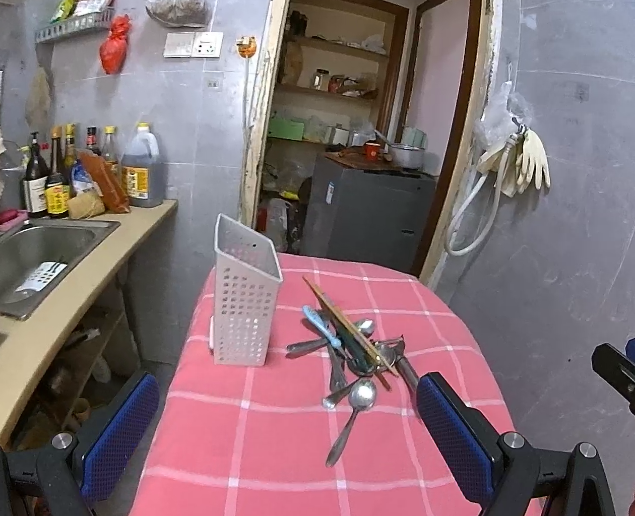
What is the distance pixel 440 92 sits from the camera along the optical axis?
1418 mm

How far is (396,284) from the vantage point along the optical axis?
2.055 ft

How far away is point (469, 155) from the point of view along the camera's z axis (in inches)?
37.54

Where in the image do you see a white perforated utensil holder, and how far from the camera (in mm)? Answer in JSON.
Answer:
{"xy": [245, 306], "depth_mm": 340}

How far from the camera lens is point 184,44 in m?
0.687

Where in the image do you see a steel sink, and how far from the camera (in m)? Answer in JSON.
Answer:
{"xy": [26, 258], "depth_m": 0.580}

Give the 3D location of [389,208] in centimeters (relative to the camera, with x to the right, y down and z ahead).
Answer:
(33.7, -23.0, 140.9)

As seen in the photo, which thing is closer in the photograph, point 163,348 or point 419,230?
point 163,348

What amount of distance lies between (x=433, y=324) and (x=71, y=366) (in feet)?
3.004

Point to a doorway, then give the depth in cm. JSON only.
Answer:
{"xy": [369, 112], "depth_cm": 211.8}

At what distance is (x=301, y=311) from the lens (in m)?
0.518

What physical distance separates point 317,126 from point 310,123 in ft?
0.182

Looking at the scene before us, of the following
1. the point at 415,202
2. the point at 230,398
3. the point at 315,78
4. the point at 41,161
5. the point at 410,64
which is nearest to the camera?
the point at 230,398

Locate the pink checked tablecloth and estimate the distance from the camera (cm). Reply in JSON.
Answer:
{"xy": [293, 479], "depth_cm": 23.9}

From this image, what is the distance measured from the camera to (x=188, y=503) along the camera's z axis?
0.191m

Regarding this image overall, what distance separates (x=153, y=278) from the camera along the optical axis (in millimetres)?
1008

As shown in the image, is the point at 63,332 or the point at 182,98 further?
the point at 182,98

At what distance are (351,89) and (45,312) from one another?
7.189 ft

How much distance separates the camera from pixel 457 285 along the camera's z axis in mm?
1152

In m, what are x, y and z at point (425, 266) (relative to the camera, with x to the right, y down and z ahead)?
(0.427, 0.029, 1.182)

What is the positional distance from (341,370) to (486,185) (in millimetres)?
865
